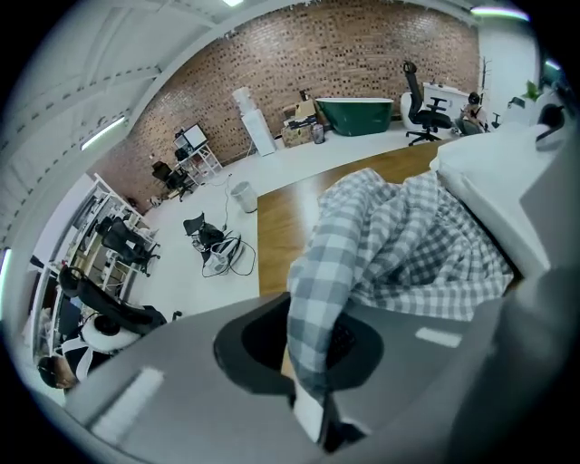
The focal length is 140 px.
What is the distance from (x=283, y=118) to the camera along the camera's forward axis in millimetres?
2150

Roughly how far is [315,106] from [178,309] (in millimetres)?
3278

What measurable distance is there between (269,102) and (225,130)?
1.038 m

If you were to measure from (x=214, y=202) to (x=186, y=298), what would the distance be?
1.387m

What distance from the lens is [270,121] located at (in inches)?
86.52

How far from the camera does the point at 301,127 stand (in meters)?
1.976

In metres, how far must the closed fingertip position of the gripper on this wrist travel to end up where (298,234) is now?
0.162

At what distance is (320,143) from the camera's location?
204.2cm

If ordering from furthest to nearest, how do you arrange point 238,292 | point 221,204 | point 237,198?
1. point 221,204
2. point 237,198
3. point 238,292

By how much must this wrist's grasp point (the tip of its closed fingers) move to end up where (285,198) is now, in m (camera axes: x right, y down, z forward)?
(-0.025, -0.121, 0.234)

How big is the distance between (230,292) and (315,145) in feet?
7.577

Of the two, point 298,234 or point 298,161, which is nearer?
point 298,234

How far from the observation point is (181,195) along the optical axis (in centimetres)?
267.7

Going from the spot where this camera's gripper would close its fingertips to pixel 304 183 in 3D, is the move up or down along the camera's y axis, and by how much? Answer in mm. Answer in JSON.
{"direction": "up", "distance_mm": 166}

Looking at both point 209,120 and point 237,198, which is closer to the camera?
point 237,198

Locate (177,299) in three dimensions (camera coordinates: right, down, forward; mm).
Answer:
(-1238, 798, 1115)

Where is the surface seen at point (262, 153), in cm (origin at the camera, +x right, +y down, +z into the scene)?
(-55.3, -131.6, 232.7)

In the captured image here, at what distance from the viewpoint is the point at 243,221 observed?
1.447 m

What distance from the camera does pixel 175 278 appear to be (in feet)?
4.224

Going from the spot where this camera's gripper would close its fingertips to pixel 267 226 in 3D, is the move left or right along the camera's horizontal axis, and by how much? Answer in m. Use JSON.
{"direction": "left", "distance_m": 0.064}

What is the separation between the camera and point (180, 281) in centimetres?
124.0

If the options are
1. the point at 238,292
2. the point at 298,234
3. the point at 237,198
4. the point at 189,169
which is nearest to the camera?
the point at 298,234

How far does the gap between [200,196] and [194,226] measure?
4.659 ft

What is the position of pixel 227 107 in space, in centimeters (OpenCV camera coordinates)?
(-120.9, -218.1, 192.9)

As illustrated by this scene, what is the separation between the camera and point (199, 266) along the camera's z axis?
1277 millimetres

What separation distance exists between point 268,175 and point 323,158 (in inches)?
31.68

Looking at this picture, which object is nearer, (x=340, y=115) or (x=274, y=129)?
(x=340, y=115)
